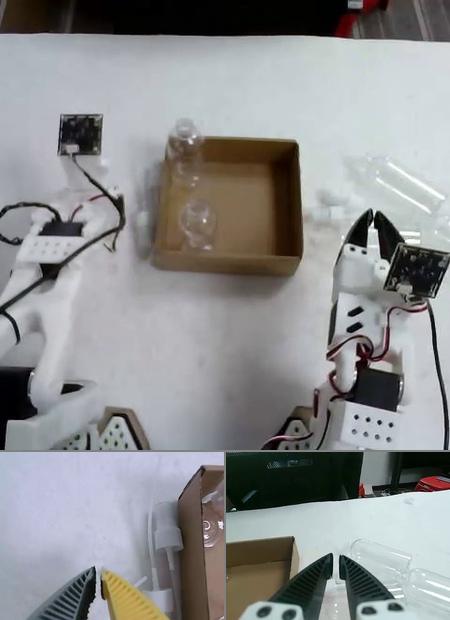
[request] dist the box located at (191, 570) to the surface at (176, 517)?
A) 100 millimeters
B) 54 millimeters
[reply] B
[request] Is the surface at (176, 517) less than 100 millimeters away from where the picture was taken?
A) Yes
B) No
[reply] B
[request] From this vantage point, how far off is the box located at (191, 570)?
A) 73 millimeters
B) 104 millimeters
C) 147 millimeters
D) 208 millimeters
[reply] C
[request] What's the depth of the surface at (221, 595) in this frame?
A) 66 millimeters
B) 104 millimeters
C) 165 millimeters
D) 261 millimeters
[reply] C
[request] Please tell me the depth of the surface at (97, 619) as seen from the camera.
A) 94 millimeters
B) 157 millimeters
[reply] B
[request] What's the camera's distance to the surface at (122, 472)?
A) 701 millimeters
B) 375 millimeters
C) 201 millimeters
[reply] C
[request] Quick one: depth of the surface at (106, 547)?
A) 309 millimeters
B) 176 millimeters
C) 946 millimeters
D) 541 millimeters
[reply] B
